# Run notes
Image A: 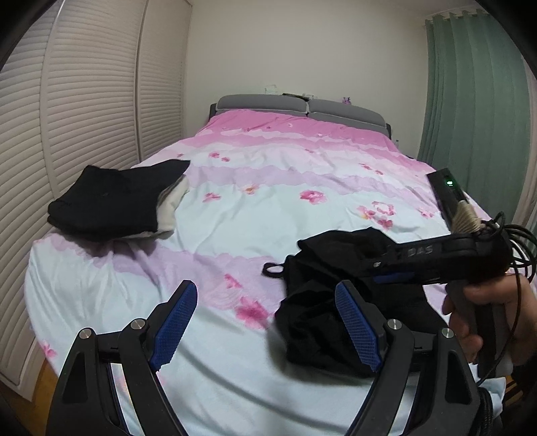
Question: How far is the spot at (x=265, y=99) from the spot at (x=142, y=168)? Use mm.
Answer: ~1764 mm

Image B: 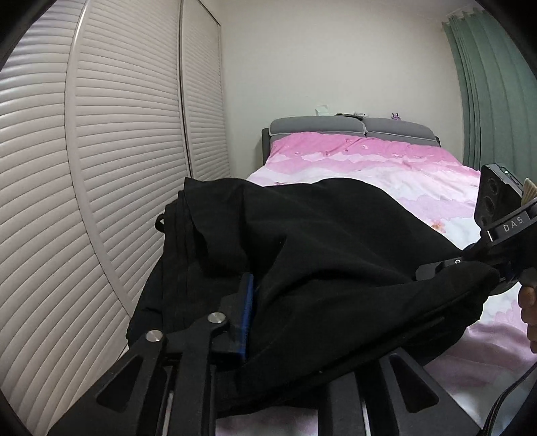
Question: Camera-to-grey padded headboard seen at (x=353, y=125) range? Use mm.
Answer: ~1637 mm

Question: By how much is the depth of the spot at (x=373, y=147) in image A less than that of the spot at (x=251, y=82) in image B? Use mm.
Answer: 616 mm

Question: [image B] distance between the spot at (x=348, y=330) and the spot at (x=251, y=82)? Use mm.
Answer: ~2365 mm

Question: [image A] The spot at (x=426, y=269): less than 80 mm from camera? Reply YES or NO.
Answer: NO

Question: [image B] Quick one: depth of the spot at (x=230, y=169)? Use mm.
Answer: ~2218 mm

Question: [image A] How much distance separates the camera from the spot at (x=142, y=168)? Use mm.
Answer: ~423 mm

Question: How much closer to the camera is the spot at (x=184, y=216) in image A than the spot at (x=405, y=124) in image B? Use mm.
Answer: 1136 mm

